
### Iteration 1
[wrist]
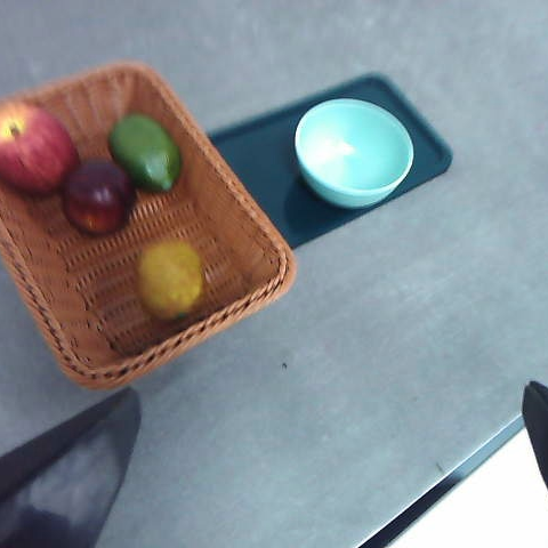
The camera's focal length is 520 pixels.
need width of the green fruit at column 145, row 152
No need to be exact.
5 centimeters
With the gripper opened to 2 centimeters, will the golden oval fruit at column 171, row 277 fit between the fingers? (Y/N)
N
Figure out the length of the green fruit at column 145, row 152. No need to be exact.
7 centimeters

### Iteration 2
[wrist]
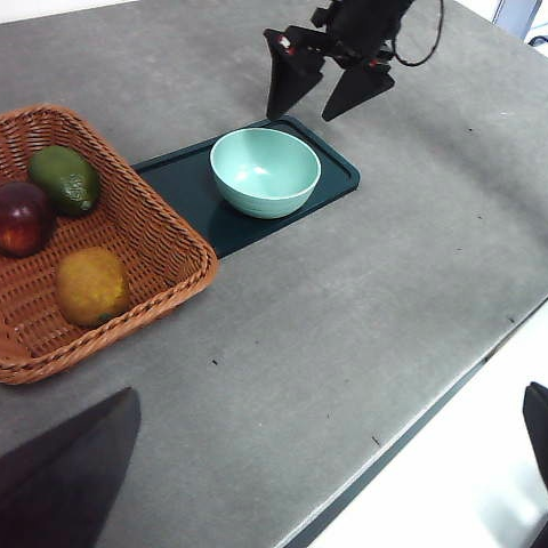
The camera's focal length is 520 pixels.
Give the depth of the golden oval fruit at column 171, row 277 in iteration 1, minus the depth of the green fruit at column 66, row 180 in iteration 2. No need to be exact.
-7 centimeters
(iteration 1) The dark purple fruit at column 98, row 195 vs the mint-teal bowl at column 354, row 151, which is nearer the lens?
the dark purple fruit
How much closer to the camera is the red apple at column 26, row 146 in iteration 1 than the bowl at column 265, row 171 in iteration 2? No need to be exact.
20 centimeters
